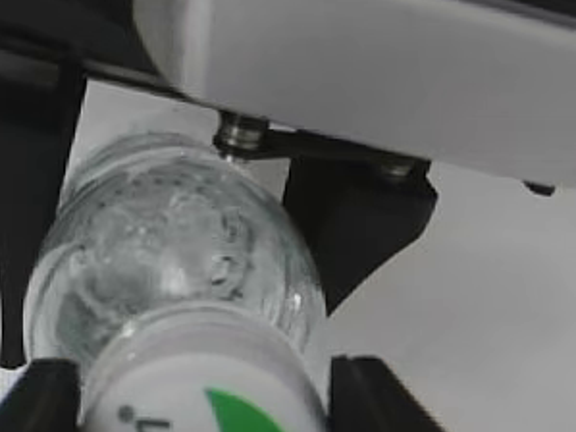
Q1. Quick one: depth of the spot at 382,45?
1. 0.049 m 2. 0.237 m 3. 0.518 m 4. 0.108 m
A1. 4

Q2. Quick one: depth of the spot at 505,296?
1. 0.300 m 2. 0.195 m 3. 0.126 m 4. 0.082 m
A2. 1

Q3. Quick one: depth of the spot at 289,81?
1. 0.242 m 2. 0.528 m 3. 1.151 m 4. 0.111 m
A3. 4

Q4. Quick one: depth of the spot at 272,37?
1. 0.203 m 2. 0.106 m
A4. 2

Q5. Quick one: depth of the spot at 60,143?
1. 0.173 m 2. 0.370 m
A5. 1

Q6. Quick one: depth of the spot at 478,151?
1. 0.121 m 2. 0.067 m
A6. 1

